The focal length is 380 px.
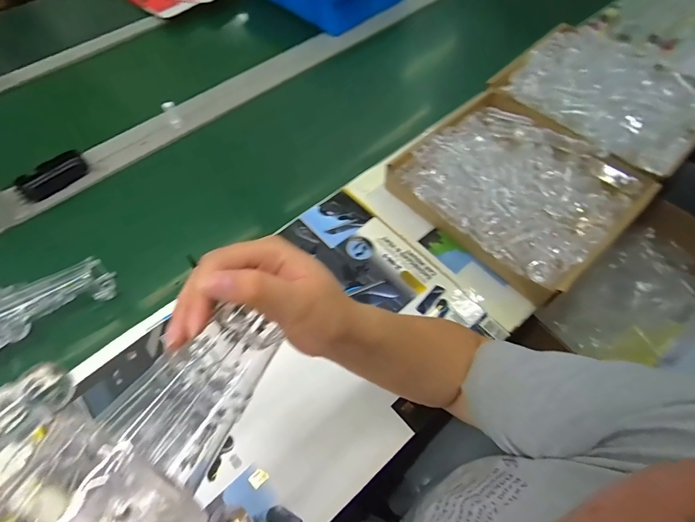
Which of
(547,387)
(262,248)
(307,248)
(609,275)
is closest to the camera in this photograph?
(262,248)

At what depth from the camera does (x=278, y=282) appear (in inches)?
8.22

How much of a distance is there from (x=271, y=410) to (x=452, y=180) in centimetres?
38.9

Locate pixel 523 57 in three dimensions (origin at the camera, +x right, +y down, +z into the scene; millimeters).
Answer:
(337, -390, 731)

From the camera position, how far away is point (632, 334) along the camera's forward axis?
64.3cm

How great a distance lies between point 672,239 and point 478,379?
1.926 ft

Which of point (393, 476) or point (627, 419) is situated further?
point (393, 476)

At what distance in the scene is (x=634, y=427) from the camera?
234 mm

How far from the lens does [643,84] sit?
0.601m

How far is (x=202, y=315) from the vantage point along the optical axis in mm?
197

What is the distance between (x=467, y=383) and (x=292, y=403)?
0.216 meters

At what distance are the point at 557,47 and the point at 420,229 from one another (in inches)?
18.18

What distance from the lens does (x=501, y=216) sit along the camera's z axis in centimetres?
52.7

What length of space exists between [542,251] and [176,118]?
26.53 inches

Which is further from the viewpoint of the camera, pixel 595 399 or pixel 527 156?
pixel 527 156

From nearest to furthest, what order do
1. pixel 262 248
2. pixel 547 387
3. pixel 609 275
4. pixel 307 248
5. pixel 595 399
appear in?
pixel 262 248 < pixel 595 399 < pixel 547 387 < pixel 307 248 < pixel 609 275

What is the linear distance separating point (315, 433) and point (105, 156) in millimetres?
610

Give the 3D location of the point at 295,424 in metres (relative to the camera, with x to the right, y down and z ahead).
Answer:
(-0.062, 0.196, 0.457)

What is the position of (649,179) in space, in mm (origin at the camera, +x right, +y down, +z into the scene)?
(437, -118, 552)

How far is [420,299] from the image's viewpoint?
1.725 ft

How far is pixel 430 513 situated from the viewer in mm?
352

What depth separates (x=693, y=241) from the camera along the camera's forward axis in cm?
66.0

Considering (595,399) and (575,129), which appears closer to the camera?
(595,399)
